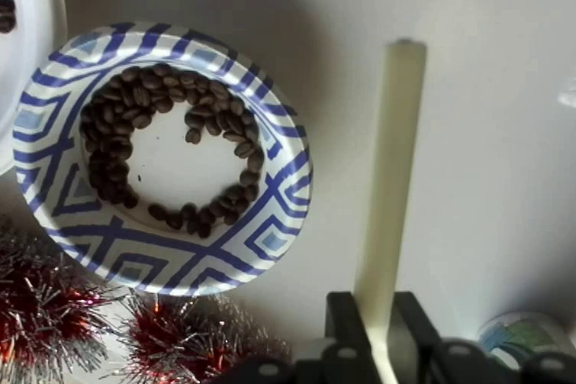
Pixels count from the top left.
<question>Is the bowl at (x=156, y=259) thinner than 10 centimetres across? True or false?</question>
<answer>False.</answer>
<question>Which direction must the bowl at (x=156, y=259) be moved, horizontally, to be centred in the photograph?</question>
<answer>Right.</answer>
